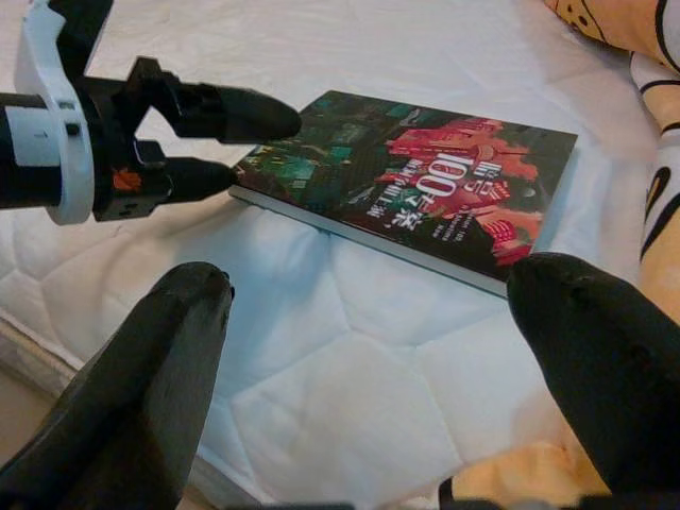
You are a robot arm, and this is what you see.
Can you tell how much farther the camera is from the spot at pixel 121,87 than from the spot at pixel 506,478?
Approximately 36 mm
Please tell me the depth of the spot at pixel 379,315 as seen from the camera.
Approximately 226 mm
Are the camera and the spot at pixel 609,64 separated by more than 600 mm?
No
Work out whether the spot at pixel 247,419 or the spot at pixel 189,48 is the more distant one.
The spot at pixel 189,48
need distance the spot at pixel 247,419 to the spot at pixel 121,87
Approximately 173 mm
